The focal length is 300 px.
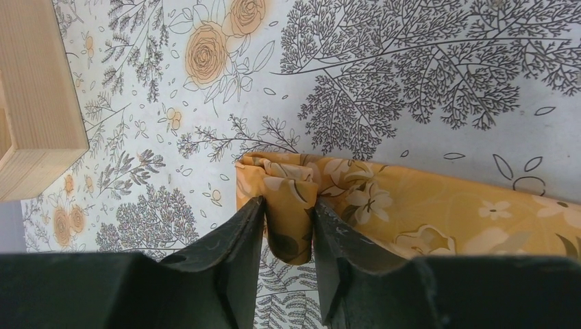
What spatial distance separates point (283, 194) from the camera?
0.418ft

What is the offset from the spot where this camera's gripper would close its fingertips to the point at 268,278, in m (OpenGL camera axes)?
(-0.012, -0.048, -0.027)

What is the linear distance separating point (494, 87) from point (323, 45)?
78mm

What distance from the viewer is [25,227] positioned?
389mm

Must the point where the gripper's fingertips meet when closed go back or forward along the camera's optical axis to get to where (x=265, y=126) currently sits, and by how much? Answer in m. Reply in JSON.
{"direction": "forward", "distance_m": 0.022}

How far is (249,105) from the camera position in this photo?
0.176 m

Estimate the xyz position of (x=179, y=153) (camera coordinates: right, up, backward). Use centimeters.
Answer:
(-8.1, 1.0, -21.2)

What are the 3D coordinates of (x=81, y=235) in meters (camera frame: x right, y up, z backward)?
(-0.218, -0.070, -0.302)

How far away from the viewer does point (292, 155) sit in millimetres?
152

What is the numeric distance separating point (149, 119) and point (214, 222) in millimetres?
100

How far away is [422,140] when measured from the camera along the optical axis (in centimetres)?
12.7

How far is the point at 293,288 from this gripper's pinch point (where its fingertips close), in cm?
5.3

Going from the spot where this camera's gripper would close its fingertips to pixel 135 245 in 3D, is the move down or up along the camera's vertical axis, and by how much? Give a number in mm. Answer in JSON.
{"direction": "down", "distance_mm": 47}

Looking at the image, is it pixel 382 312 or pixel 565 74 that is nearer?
pixel 382 312

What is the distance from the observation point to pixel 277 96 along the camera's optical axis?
165 millimetres

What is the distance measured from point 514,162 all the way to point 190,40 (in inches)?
7.75

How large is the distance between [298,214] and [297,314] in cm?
7.5

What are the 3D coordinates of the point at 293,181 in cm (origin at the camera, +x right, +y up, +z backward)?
(0.1, -0.6, -12.6)

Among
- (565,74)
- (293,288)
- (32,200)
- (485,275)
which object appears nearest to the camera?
(485,275)

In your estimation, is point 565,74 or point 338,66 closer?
point 565,74

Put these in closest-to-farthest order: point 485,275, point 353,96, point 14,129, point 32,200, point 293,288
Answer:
point 485,275, point 353,96, point 293,288, point 14,129, point 32,200

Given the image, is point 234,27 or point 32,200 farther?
point 32,200

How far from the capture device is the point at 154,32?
0.719 feet

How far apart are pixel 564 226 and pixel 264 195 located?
0.111 meters

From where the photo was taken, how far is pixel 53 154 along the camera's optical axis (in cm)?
26.7

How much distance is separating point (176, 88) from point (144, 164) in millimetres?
70

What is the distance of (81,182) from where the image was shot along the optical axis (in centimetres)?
29.6
